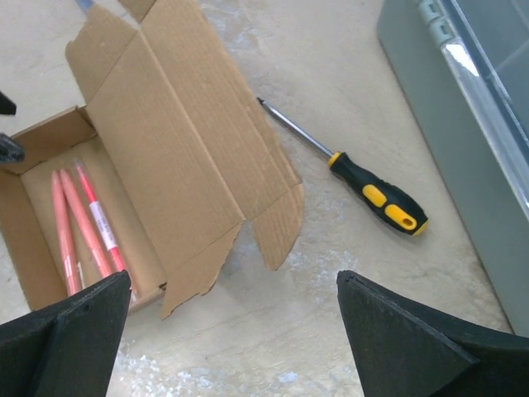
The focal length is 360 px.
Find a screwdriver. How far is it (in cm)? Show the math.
Pixel: (388, 202)
Edge pixels: (266, 110), (424, 229)
Size in pixels = sqrt((424 - 266)^2 + (229 - 110)^2) = 198 px
True size: about 18.7 cm
Distance from the camera = focal length * true size / size in pixels = 360 * 18.7 / 198 = 34.0 cm
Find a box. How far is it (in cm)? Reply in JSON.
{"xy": [169, 136], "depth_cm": 26.2}
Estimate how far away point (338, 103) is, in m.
0.370
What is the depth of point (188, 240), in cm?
26.0
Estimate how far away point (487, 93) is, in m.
0.243
